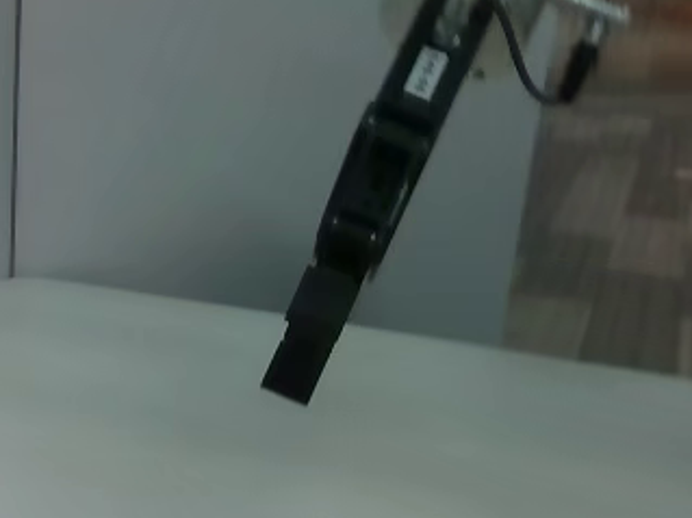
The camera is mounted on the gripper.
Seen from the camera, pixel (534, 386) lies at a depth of 31.6in.
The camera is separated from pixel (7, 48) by 34.9in.
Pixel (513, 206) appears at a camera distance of 38.0in.
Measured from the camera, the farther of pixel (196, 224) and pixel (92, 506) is pixel (196, 224).
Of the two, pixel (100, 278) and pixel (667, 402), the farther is pixel (100, 278).
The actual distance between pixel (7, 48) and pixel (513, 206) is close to 14.5in.
